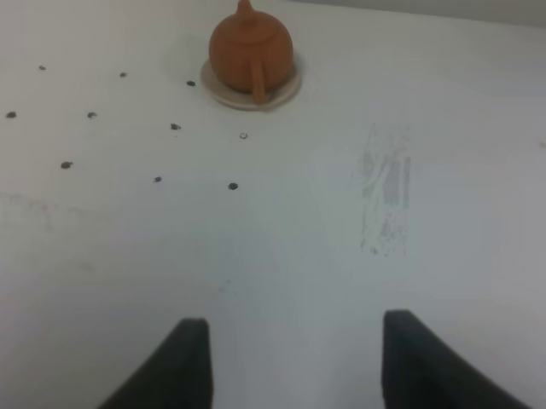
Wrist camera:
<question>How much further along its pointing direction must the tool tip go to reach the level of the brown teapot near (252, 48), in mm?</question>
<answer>428</answer>
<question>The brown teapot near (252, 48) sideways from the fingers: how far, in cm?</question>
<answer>left by 1.1</answer>
